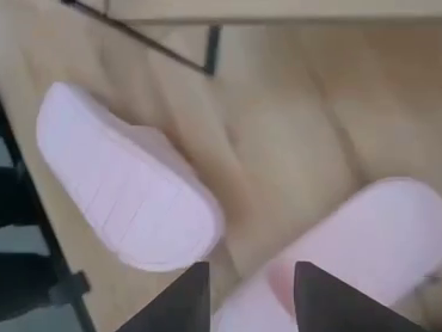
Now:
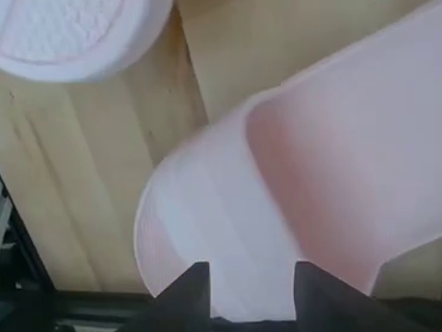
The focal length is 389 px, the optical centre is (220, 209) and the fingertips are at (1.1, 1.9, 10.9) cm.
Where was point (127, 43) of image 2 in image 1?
[200, 253]
